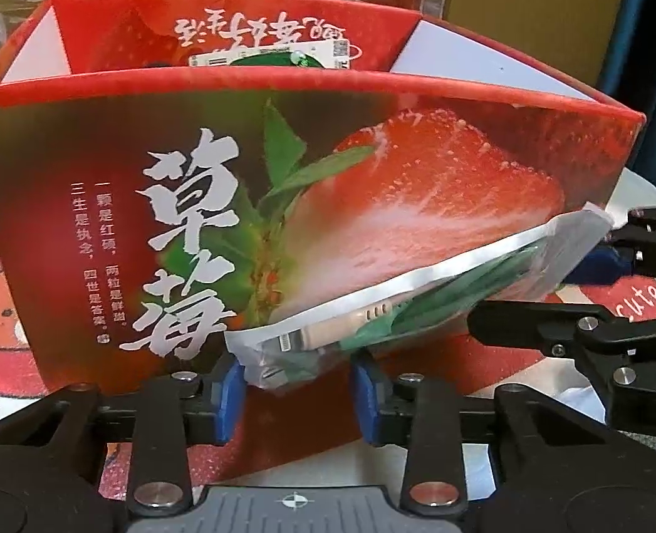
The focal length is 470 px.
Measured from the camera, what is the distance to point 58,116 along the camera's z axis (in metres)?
0.092

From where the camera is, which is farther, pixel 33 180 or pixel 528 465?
pixel 33 180

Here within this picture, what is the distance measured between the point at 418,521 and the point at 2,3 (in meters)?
0.599

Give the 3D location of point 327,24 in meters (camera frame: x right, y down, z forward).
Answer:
(0.002, -0.182, 0.317)

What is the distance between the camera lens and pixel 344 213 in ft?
0.493

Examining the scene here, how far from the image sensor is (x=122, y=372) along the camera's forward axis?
0.154 meters

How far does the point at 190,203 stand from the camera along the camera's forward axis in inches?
4.88

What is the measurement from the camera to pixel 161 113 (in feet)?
0.341

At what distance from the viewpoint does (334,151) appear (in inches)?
5.25

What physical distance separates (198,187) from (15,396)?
0.400 feet

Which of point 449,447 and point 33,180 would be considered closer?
point 449,447

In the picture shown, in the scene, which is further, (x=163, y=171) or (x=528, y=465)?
(x=163, y=171)

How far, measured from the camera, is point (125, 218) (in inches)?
4.64

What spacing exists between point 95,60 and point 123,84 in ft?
0.710

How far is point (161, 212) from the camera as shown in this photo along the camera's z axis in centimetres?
12.2

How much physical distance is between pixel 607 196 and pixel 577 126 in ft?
0.243

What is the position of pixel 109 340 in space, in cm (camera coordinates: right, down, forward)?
(-7.2, 2.6, 14.3)

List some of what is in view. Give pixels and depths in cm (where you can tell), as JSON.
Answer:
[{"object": "clear plastic packet", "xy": [405, 305]}, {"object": "red strawberry box", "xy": [368, 173], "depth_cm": 14.4}]
